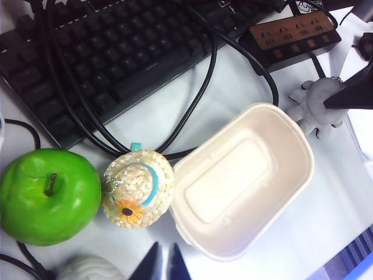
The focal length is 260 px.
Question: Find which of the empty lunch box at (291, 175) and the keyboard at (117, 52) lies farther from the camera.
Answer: the empty lunch box

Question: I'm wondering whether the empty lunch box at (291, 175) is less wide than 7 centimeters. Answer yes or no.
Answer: no

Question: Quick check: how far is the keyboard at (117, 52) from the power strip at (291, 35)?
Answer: ~29.3 centimeters

